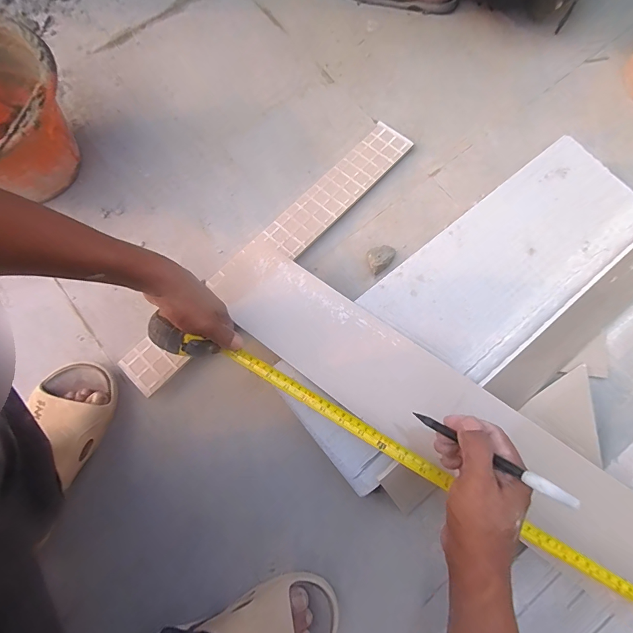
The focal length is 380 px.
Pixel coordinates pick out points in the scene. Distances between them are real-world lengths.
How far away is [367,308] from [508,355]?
193 millimetres

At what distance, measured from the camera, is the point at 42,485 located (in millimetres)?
419

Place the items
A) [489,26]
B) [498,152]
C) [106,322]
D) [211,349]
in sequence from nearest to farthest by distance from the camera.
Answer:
1. [211,349]
2. [106,322]
3. [498,152]
4. [489,26]

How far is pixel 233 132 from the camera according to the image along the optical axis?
2.246 feet

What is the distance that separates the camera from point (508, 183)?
1.891ft

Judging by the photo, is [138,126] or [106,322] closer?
[106,322]

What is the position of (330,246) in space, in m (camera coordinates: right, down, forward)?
(0.022, -0.114, 0.624)

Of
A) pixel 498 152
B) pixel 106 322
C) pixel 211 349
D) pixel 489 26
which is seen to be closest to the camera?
pixel 211 349

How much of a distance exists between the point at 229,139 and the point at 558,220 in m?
0.554

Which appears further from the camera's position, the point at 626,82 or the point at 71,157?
the point at 626,82

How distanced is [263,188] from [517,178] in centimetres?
40.5

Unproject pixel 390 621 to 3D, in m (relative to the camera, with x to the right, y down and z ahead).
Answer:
(0.097, 0.398, 0.498)

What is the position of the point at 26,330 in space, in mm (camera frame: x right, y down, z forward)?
(-444, 22, 583)

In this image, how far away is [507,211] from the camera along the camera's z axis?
0.557 meters

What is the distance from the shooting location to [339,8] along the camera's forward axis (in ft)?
2.480

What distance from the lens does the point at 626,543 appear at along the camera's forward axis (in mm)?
449

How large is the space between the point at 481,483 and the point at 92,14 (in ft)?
3.305

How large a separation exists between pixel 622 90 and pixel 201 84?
773 mm

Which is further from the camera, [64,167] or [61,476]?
[64,167]

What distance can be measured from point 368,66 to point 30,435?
793mm

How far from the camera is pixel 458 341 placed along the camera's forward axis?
51.0cm

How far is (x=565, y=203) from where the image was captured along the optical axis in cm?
56.7

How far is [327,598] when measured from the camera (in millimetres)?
466
